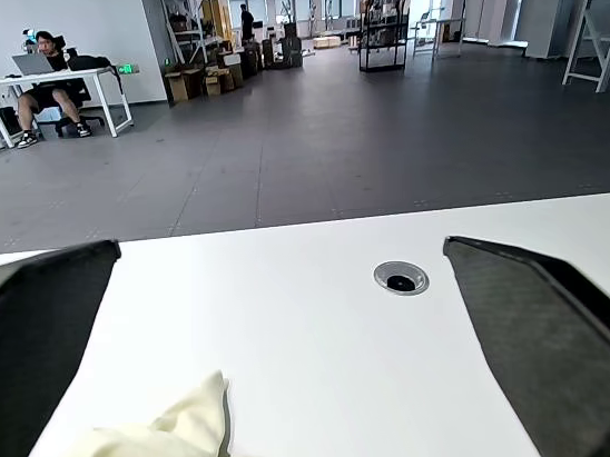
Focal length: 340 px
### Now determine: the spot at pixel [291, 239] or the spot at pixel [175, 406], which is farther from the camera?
the spot at pixel [291, 239]

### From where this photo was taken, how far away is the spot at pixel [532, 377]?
6.1 cm

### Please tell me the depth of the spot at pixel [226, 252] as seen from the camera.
47.8 cm

